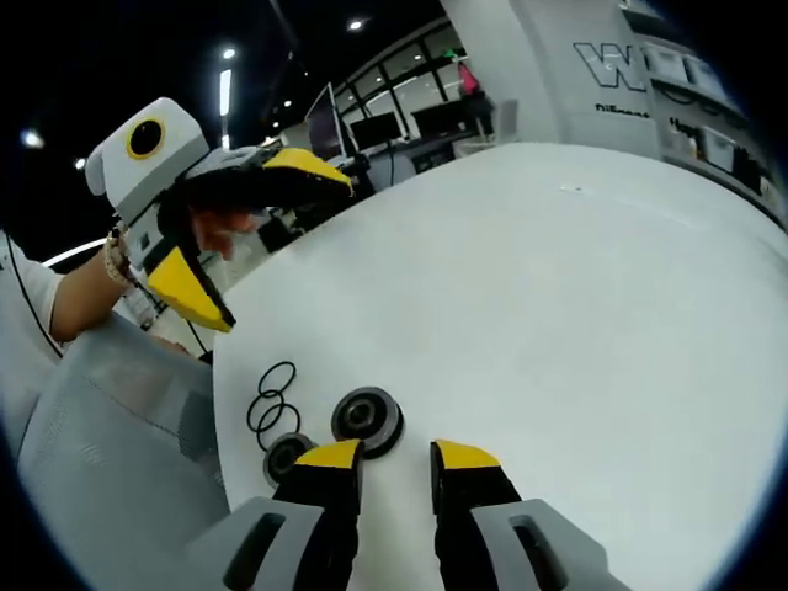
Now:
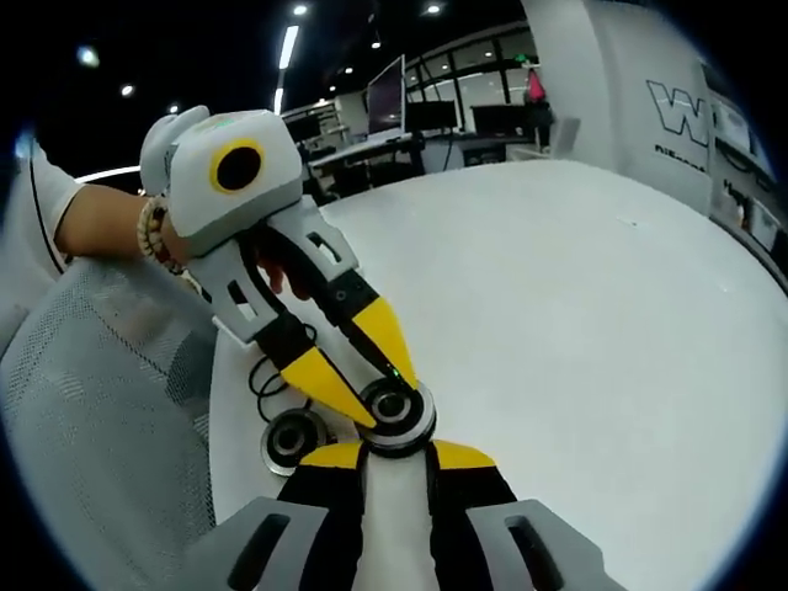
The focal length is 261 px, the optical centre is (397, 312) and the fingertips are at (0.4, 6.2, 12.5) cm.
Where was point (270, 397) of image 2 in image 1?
[266, 430]
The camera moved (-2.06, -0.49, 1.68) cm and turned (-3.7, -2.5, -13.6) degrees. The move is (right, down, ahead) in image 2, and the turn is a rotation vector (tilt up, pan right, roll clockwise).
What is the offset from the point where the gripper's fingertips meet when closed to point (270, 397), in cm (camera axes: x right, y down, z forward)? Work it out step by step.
In image 1: (266, 430)
Lens distortion: too large to triangulate
Estimated depth ≈ 16.3 cm
Right of the camera ≈ -9.0 cm
Down from the camera ≈ 6.0 cm
Offset = (right, down, depth) - fingertips = (-9.0, 6.0, 16.3) - (0.4, 6.2, 12.5) = (-9.4, -0.2, 3.8) cm
Would the fingertips close on that exact spot? no
